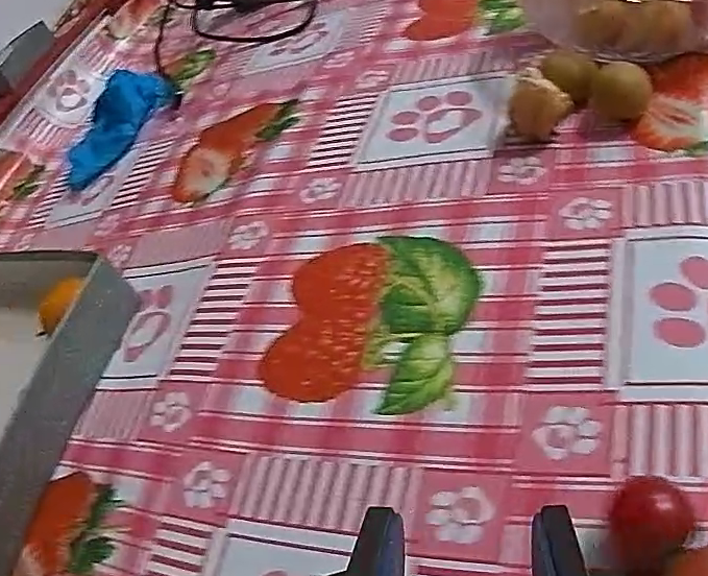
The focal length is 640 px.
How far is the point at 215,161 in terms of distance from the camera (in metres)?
0.367

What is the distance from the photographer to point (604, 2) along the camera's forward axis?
255mm

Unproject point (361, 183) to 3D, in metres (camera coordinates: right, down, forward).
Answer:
(0.003, -0.049, 0.297)

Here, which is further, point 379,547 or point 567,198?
point 567,198

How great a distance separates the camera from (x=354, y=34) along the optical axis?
0.405 meters

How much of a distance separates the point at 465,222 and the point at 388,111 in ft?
0.344

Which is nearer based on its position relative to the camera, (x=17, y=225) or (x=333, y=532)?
(x=333, y=532)

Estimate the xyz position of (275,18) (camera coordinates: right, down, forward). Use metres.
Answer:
(-0.070, -0.219, 0.492)

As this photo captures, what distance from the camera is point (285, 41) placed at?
0.445 metres

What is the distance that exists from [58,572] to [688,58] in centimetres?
36.7

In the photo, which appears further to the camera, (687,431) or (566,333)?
(566,333)

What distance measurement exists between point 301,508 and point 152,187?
0.249 m

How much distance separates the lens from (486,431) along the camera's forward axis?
19.2 centimetres

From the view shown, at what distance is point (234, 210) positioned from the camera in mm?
322

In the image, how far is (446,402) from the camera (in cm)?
20.4

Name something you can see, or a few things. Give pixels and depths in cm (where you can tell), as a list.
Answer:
- clear bowl (669, 26)
- small red fruit (654, 513): 13.6 cm

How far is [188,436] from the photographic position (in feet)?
0.788

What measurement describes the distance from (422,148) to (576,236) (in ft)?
0.316
